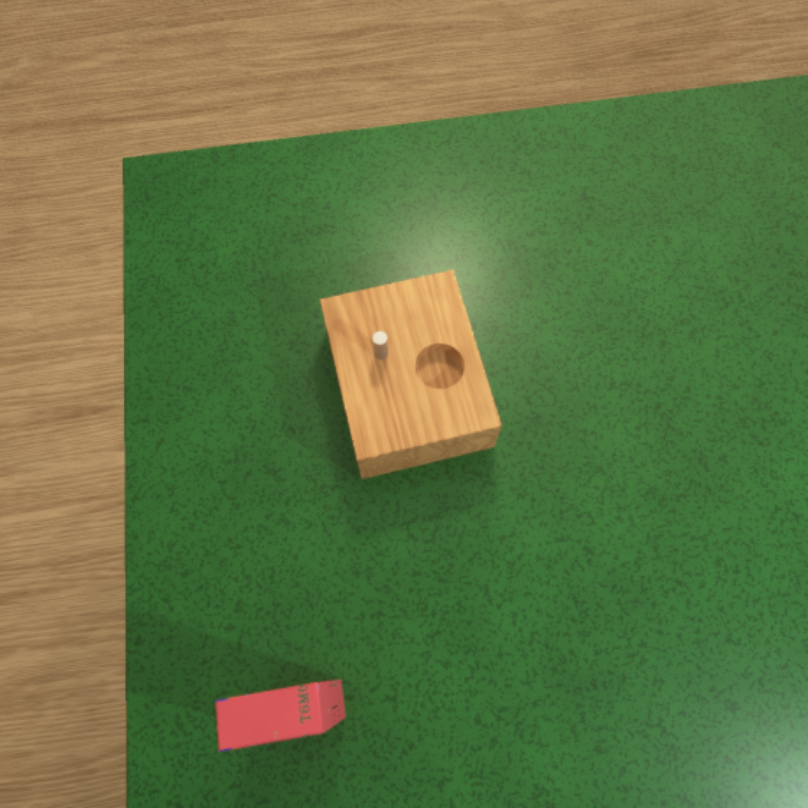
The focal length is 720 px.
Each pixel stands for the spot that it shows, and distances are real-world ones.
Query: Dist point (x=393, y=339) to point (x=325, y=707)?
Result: 22.9 cm
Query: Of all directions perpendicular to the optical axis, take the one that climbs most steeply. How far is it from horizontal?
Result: 20 deg
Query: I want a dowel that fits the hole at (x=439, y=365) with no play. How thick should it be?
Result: 3.2 cm
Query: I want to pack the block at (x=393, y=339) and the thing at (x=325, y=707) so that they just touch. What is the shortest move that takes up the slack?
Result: 12.7 cm
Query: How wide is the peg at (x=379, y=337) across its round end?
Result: 0.9 cm
